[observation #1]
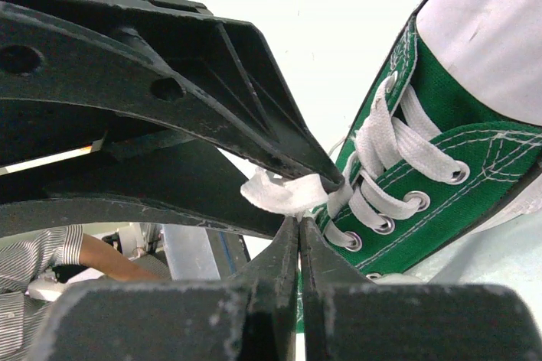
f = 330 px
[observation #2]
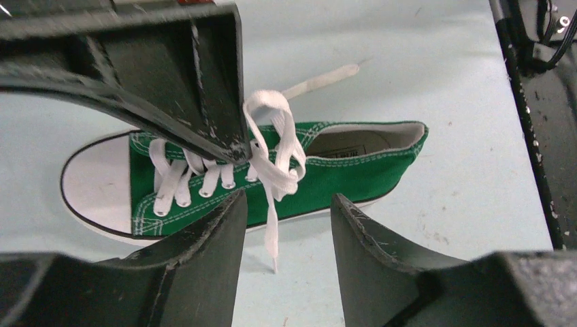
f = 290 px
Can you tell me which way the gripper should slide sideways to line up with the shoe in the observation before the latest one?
right
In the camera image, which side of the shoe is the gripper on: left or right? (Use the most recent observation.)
right
